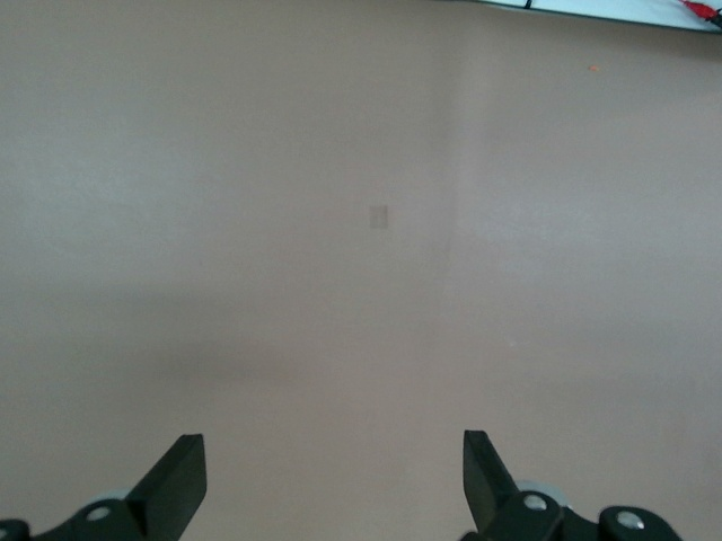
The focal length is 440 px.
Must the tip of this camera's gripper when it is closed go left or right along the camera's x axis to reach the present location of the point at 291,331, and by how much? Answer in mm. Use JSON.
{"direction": "left", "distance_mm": 83}

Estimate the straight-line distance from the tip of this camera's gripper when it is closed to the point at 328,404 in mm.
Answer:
423

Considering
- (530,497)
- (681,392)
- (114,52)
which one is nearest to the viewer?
(530,497)

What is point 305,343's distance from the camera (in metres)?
0.564

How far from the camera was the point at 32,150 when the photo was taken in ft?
1.742

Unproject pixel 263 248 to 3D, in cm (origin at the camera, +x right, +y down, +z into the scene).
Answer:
(-12.8, -3.4, 55.3)

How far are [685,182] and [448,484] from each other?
20.09 inches

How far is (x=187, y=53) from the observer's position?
1.743 ft

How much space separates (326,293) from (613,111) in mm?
439

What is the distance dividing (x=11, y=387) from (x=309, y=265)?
40.8 cm

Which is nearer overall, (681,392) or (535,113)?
(535,113)

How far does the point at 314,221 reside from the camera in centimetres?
55.3

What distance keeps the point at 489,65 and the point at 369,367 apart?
41.5cm

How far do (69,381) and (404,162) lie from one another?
0.510 m

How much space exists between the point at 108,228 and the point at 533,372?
57.7 centimetres

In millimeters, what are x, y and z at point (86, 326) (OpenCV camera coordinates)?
(-353, 65, 549)

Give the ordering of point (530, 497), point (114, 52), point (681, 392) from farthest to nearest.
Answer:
point (681, 392), point (114, 52), point (530, 497)

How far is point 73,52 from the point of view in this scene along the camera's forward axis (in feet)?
1.723

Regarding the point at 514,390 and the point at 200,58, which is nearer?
the point at 200,58

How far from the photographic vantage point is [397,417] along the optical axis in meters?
0.577

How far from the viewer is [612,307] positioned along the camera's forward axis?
57.9cm

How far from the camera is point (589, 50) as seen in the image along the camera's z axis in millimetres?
553

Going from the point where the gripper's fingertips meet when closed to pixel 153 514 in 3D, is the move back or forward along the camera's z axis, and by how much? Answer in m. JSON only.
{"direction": "back", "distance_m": 0.049}

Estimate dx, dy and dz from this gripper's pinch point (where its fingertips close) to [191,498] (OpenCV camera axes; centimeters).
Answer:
(-4.5, 0.9, -2.6)

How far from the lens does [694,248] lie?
0.578 m

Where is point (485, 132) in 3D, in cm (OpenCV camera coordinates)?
(15.4, -18.2, 55.5)
